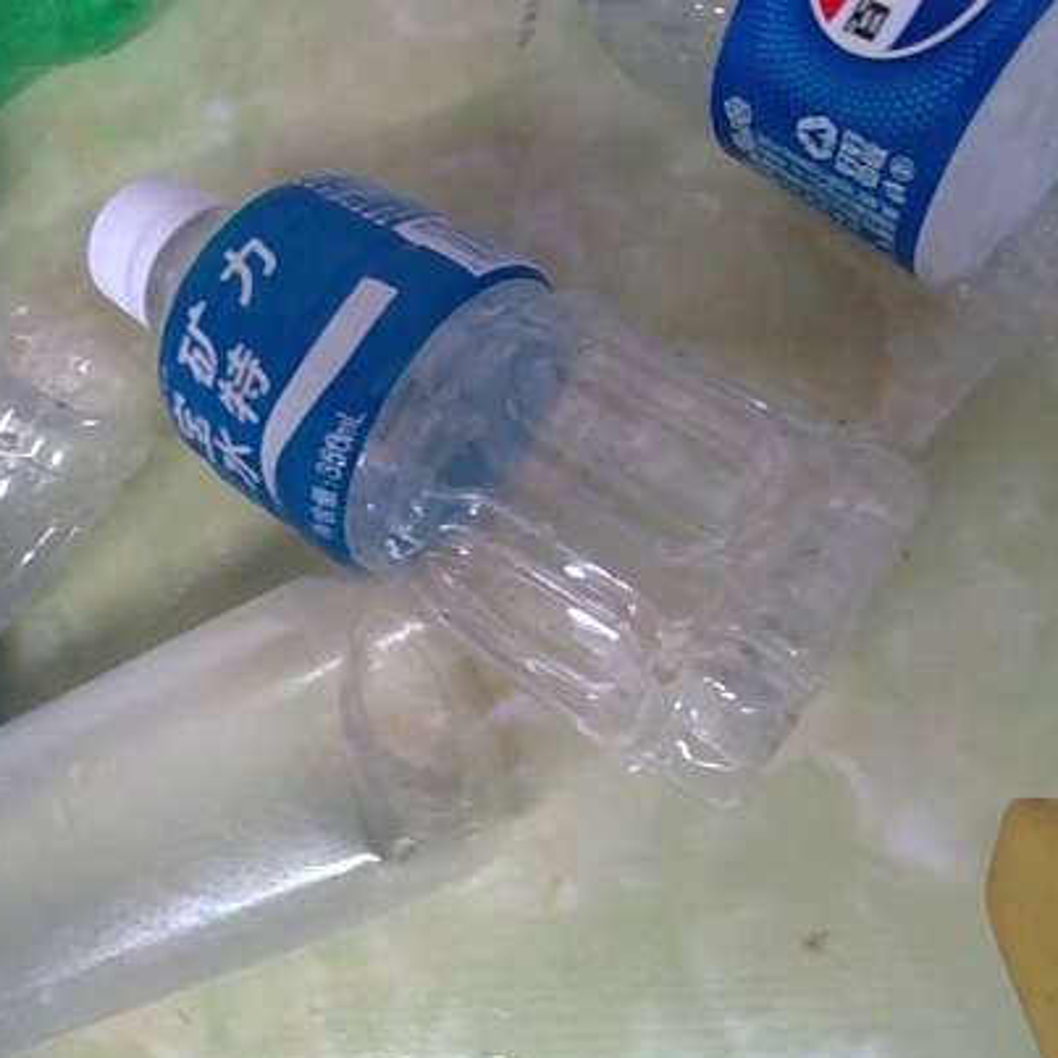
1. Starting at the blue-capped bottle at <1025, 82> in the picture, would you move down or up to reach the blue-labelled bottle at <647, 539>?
down
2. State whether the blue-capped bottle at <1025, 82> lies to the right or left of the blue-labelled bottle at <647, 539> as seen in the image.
right
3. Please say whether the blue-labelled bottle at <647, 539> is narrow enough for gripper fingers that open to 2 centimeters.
no
